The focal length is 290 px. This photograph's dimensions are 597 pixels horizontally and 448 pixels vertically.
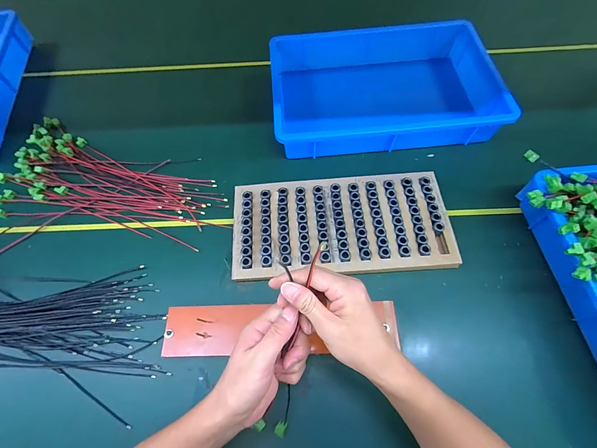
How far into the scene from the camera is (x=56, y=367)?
426mm

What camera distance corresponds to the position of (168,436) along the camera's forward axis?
0.297m

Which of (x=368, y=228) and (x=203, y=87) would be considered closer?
(x=368, y=228)

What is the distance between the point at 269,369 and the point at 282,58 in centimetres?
60.3

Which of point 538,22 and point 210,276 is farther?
point 538,22

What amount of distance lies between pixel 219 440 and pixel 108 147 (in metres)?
0.577

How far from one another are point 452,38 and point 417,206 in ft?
1.407

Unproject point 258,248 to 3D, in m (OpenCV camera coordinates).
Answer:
(-0.065, 0.040, 0.478)

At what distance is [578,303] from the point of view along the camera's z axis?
399mm

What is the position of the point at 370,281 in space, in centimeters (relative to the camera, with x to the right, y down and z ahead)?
(11.3, 9.0, 45.8)

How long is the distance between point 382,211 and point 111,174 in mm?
518

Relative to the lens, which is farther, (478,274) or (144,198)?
(144,198)

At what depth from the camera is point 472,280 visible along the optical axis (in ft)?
1.522

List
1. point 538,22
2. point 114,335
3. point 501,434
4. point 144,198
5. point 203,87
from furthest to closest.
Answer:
1. point 538,22
2. point 203,87
3. point 144,198
4. point 114,335
5. point 501,434

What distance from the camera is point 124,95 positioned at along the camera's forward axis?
0.672 meters

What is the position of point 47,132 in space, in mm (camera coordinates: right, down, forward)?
(-532, -193, 621)

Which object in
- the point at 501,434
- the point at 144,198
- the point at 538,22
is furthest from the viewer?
the point at 538,22

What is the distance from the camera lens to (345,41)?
641 mm

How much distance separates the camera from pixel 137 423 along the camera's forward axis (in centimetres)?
39.5

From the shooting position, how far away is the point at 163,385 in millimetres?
414

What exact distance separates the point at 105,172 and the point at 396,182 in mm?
557

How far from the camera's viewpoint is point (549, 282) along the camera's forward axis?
449 mm

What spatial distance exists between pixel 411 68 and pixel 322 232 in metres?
0.475
